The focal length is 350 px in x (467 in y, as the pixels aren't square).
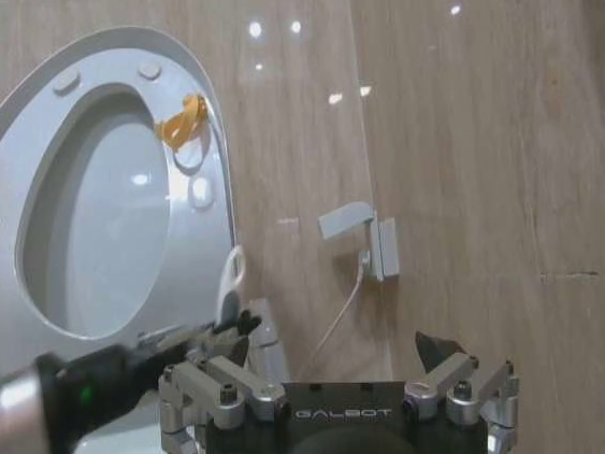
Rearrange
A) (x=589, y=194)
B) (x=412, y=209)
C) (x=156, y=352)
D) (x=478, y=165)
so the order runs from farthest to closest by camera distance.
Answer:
(x=412, y=209) > (x=478, y=165) > (x=156, y=352) > (x=589, y=194)

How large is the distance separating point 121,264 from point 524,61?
549 mm

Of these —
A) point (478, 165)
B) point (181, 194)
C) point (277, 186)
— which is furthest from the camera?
point (277, 186)

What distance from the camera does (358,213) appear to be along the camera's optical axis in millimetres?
707

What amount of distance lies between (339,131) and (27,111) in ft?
1.99

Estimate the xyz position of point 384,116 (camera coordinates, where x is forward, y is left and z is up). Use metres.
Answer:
(0.693, -0.165, 0.165)

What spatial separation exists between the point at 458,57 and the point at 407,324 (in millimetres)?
369

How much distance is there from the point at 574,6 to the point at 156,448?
0.54 meters

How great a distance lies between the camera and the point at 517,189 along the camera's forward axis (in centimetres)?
30.7

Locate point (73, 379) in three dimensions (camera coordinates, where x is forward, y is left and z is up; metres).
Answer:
(0.288, 0.185, -0.093)

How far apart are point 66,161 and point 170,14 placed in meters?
0.45

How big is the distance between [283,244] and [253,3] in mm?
462

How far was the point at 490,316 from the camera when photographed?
0.36 meters

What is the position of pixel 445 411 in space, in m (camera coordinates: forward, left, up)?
(0.129, -0.055, -0.053)

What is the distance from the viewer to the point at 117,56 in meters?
0.59

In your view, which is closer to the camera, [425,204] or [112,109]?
[425,204]

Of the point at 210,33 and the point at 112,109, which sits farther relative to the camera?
the point at 210,33

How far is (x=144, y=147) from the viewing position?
1.912 ft

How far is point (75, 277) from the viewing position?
549 millimetres

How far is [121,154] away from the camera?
1.924 feet

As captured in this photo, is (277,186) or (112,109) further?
(277,186)

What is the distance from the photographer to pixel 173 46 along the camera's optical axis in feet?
1.94

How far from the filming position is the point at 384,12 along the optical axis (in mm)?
650
